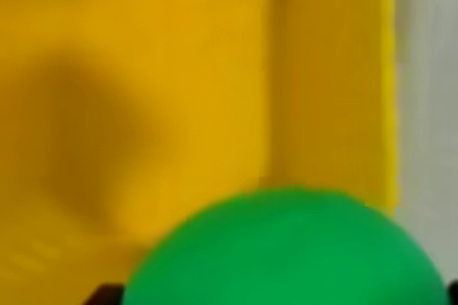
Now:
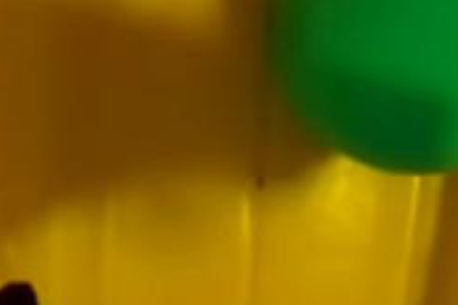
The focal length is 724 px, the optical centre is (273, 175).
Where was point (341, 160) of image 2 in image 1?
[208, 66]
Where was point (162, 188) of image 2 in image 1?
[112, 89]
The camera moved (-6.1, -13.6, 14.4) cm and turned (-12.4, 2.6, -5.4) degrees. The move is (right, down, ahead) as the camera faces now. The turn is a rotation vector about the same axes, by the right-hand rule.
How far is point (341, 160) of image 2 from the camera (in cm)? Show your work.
Same point in image 1: (208, 66)
Lens distortion: small
Corrected for the turn = (208, 66) rotated by (12.4, -2.6, 5.4) degrees = (189, -111)
Shift in y = -111 - 160 = -271 px
Pixels from centre = -111 - 175 = -286 px
Depth = (focal length * move down - pixels from centre * move ahead) / shift = (724 * (-13.6) - (-286) * 14.4) / (-271) = (-9846.4 - (-4118.4)) / (-271) = -5728 / (-271) = 21.1 cm
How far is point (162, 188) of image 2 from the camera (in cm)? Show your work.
Same point in image 1: (112, 89)
Lens distortion: small
Corrected for the turn = (112, 89) rotated by (12.4, -2.6, 5.4) degrees = (84, -96)
Shift in y = -96 - 188 = -284 px
Pixels from centre = -96 - 175 = -271 px
Depth = (focal length * move down - pixels from centre * move ahead) / shift = (724 * (-13.6) - (-271) * 14.4) / (-284) = (-9846.4 - (-3902.4)) / (-284) = -5944 / (-284) = 20.9 cm
